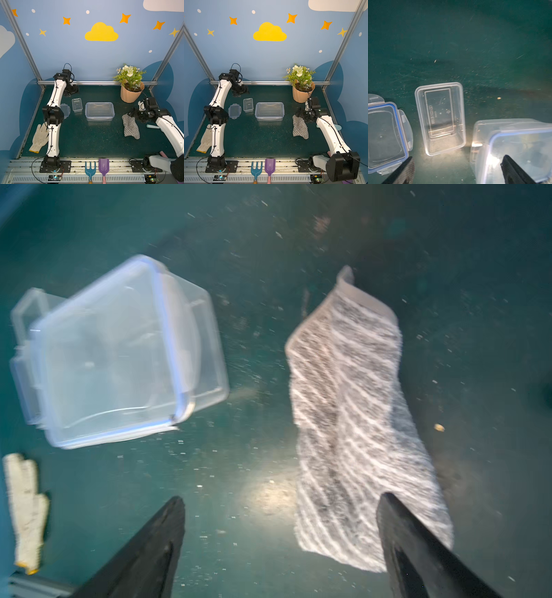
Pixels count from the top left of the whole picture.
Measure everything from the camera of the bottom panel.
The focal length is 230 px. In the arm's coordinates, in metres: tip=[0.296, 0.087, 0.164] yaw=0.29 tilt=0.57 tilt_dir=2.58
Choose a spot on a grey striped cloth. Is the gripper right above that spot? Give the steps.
Grey striped cloth: at (354, 417)
Spot straight below the gripper: (327, 434)
Error right in the picture ≈ 0.023 m
Error up in the picture ≈ 0.022 m
Picture right, in the arm's axes = (cos(yaw), sin(yaw)) = (cos(0.29), sin(0.29)) = (0.958, 0.286)
Picture up, in the arm's axes = (-sin(yaw), cos(yaw)) = (-0.286, 0.958)
Move = error right × picture right + error up × picture up = 0.023 × (0.958, 0.286) + 0.022 × (-0.286, 0.958) = (0.016, 0.028) m
Target = tip + move = (0.296, 0.087) + (0.016, 0.028) = (0.312, 0.115) m
Length of the move = √(0.016² + 0.028²) = 0.032 m
Lined up (within 0.02 m)? 0.032 ≥ 0.02, so no
